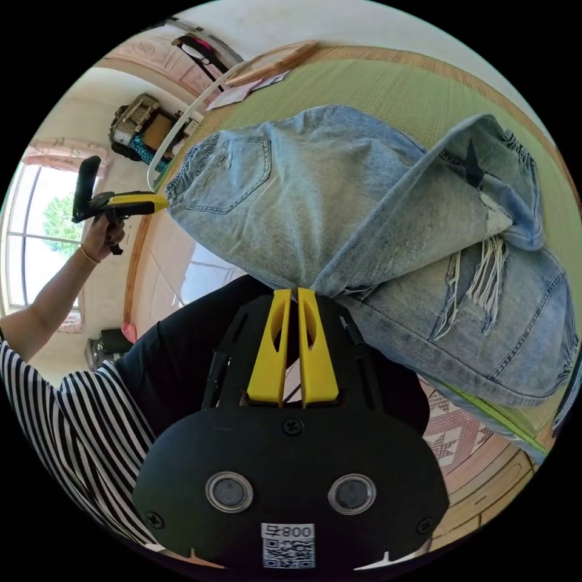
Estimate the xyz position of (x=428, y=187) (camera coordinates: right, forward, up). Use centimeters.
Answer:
(14.5, 12.4, 11.4)

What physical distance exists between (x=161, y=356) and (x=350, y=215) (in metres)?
0.283

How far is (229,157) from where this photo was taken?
0.235 meters

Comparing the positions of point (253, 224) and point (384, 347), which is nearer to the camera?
point (384, 347)

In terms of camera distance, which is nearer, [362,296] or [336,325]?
[336,325]

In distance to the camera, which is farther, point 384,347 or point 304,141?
point 304,141

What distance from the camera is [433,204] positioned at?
0.122 metres

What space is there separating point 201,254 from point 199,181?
927 millimetres

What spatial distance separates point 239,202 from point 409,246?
22.0 centimetres

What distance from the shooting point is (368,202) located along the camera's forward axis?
0.499ft

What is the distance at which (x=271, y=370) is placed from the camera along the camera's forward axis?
0.218ft

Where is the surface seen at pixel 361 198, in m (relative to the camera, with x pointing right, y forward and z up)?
(0.073, 0.155, 0.102)

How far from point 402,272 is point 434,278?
0.108ft

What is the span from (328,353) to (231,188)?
0.901ft

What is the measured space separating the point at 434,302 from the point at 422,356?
5.0cm

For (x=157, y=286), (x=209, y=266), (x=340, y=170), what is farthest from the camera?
(x=157, y=286)

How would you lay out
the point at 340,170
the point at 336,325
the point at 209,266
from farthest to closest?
1. the point at 209,266
2. the point at 340,170
3. the point at 336,325

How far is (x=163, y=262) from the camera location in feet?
4.435

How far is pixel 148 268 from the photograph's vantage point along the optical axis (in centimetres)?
155.5

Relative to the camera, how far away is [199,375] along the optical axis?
0.592 ft

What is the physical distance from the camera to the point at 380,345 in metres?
0.136

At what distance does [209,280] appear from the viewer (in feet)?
3.269

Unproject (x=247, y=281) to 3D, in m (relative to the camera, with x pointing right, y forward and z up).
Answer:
(-0.068, 0.247, 0.019)
